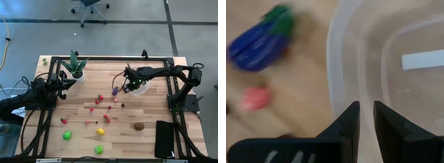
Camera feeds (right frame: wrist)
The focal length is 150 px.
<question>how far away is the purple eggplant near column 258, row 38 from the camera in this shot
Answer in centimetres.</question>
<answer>Maybe 12.1 cm.</answer>
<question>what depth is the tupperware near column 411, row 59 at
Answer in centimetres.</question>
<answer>12.5 cm or so.</answer>
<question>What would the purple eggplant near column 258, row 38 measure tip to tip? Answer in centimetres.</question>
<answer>About 6.5 cm, I think.</answer>
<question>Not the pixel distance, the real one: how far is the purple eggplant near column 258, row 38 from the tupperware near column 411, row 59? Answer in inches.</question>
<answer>Roughly 5.1 in.</answer>
